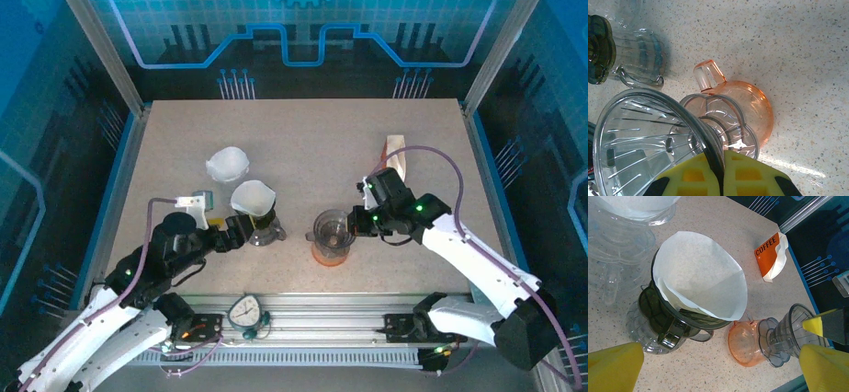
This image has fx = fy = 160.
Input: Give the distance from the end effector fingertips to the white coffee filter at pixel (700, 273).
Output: 0.125 meters
